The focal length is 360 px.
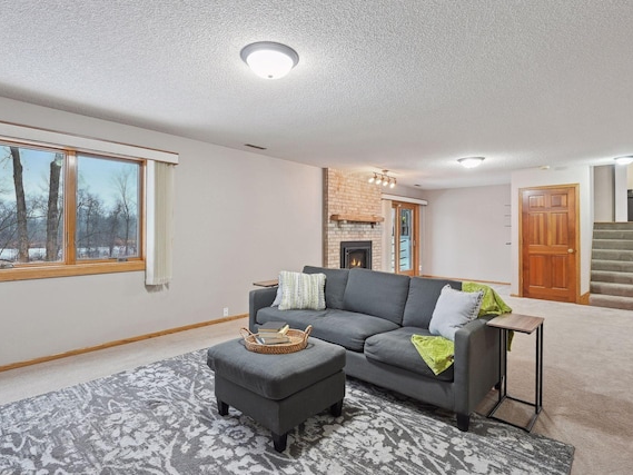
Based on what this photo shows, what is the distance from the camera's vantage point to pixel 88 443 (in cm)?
211

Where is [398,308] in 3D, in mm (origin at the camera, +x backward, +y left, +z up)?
(-3253, -742, -643)

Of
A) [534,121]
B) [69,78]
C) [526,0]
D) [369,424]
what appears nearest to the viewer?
[526,0]

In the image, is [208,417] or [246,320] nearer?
[208,417]

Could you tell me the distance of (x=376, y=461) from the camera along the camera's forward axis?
196 centimetres

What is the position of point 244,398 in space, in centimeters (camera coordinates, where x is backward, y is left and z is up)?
(-219, 44, -98)

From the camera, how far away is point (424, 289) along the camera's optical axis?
315cm

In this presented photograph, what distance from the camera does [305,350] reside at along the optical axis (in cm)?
235

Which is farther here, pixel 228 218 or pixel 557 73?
pixel 228 218

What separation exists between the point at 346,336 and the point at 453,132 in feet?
8.81

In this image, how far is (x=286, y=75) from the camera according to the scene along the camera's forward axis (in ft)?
8.66

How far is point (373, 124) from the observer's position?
3826mm

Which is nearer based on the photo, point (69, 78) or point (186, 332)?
point (69, 78)

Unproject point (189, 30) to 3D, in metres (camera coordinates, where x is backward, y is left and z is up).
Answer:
(-2.07, 0.73, 1.19)

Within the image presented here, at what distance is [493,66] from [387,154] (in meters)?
2.75

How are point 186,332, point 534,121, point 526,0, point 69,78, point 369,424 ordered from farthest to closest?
point 186,332 → point 534,121 → point 69,78 → point 369,424 → point 526,0

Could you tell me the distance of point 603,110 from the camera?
334 cm

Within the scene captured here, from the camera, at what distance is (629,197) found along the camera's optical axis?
8.80 m

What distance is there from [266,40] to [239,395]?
7.10 feet

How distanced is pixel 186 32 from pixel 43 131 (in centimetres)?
212

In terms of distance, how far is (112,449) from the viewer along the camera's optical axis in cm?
205

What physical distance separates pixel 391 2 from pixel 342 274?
2.61m

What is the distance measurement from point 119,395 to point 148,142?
2723 millimetres
